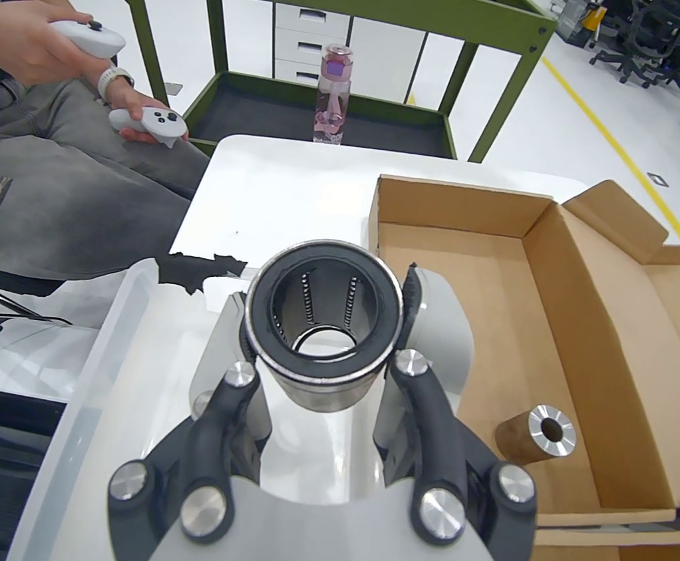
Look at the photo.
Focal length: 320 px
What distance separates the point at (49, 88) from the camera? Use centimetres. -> Roughly 49 centimetres from the viewpoint.
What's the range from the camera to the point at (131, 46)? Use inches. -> 75 inches, roughly.
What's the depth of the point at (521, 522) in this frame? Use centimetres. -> 6 centimetres.
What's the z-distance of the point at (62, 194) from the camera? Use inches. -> The camera is 16 inches from the point at (62, 194).
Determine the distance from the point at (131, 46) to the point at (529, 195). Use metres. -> 2.53 metres
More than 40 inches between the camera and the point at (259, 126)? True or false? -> False
